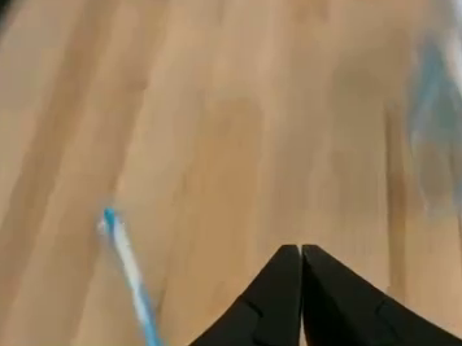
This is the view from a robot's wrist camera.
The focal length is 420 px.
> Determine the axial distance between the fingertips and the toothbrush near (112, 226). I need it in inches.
5.6 inches
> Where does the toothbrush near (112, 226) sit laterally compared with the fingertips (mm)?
left by 108 millimeters
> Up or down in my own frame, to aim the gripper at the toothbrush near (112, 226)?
down
